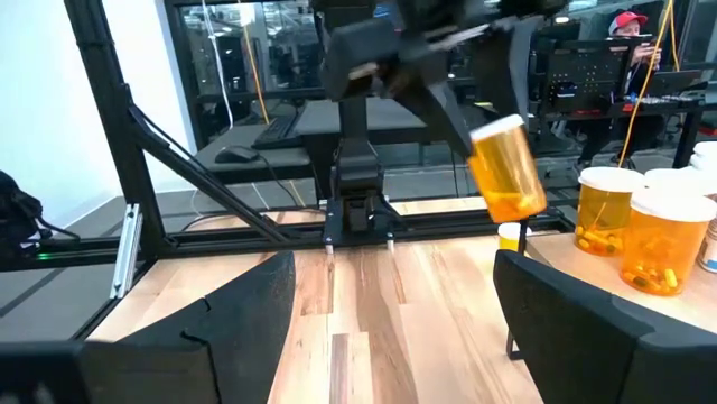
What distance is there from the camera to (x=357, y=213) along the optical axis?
0.629 meters

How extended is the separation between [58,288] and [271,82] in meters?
3.120

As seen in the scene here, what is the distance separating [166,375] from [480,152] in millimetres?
236

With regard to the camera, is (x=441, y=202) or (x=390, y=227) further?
(x=441, y=202)

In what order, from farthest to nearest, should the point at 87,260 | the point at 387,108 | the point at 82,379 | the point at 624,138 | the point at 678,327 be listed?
the point at 624,138 → the point at 387,108 → the point at 87,260 → the point at 678,327 → the point at 82,379

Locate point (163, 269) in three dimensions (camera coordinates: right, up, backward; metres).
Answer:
(-0.335, -0.114, -0.596)

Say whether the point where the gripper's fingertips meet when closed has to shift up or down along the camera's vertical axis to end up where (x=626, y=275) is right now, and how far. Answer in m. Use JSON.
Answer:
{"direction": "down", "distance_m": 0.036}

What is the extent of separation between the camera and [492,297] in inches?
18.97

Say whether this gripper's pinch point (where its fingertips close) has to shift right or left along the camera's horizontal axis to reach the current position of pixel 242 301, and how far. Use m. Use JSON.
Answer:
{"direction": "left", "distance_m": 0.035}

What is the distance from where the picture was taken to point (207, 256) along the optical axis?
2.054 ft

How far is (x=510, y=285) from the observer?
0.312ft

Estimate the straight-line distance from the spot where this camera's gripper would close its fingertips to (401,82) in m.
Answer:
0.164

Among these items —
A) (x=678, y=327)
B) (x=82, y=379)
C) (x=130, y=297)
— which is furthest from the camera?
(x=130, y=297)

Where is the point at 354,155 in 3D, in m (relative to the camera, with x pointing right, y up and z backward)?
(-0.017, 0.073, -0.588)

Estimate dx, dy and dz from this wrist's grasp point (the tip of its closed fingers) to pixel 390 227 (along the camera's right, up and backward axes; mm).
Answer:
(33, -28, -530)

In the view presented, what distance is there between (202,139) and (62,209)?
1.412 m

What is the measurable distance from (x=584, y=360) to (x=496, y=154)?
19.4 cm

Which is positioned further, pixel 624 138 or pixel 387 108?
pixel 624 138

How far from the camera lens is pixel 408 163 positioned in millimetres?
3460

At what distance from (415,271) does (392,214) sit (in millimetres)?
142

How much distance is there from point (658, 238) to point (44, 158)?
3017 mm

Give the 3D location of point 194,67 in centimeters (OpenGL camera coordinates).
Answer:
(-158.7, 123.2, -334.3)

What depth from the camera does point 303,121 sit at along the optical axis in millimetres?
1055

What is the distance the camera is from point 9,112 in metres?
2.041

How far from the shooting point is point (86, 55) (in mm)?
505

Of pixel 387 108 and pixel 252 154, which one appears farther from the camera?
pixel 387 108

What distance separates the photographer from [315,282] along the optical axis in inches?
21.30
